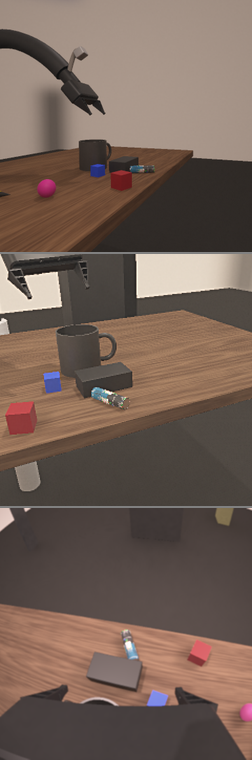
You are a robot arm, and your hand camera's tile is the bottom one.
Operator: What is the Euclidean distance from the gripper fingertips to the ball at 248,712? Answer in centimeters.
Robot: About 25.7 cm.
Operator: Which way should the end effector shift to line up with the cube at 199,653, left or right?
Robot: I'd say right.
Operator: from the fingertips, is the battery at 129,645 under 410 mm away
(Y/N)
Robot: Y.
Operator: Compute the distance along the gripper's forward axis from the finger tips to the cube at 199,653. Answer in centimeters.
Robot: Around 16.6 cm to go.
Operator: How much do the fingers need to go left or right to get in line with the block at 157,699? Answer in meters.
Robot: About 0.049 m to the right.
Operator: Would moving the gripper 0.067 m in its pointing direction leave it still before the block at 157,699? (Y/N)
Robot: Y.
